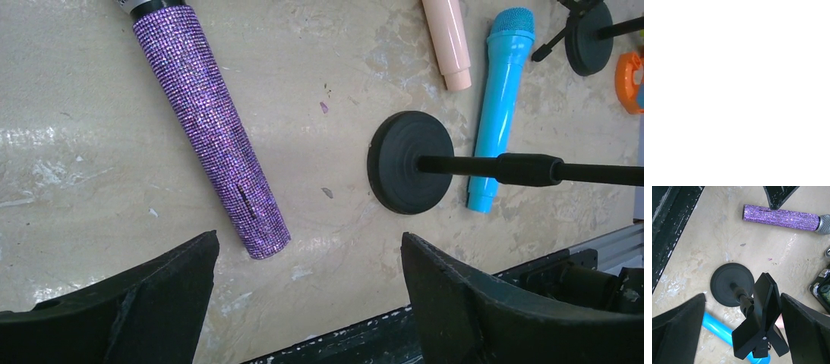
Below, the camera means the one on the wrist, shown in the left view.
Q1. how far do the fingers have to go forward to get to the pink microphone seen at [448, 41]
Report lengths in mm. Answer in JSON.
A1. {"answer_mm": 251}

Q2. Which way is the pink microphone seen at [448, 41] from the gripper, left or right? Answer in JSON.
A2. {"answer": "right"}

